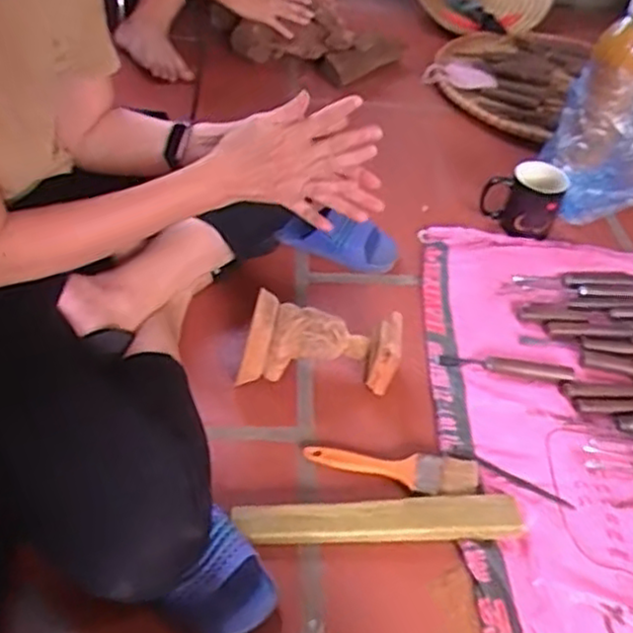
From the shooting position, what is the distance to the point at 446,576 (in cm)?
67.2

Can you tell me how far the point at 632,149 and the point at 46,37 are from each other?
0.812m

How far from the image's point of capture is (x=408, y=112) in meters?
1.296

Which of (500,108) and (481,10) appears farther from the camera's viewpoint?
(481,10)

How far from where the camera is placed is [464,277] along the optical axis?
3.135 feet

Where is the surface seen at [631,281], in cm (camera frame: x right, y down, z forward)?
(44.6, -4.9, 97.4)

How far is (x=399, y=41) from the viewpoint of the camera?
1278mm

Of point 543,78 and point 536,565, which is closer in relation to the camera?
point 536,565

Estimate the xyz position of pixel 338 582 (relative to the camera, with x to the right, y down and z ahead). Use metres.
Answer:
(0.020, 0.244, 0.659)

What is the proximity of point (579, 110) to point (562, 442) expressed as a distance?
508 mm

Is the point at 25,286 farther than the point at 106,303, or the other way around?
the point at 106,303

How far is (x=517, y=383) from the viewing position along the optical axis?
84.2cm

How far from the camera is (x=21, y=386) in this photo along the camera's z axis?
27.76 inches

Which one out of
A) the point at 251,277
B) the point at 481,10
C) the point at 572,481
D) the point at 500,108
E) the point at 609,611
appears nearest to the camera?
the point at 609,611

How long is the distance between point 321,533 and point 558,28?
1313 millimetres

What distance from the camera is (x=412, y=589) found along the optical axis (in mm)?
661

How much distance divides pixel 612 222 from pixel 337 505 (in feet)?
2.136

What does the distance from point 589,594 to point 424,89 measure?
3.259 ft

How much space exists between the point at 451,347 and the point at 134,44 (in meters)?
0.925

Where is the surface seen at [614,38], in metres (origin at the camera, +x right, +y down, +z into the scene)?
(0.410, -0.383, 0.932)

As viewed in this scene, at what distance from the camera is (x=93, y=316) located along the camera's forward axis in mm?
741

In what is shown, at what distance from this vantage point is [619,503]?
28.81 inches

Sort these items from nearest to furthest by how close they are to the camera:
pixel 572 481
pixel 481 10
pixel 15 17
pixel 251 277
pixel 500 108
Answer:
pixel 15 17 < pixel 572 481 < pixel 251 277 < pixel 500 108 < pixel 481 10
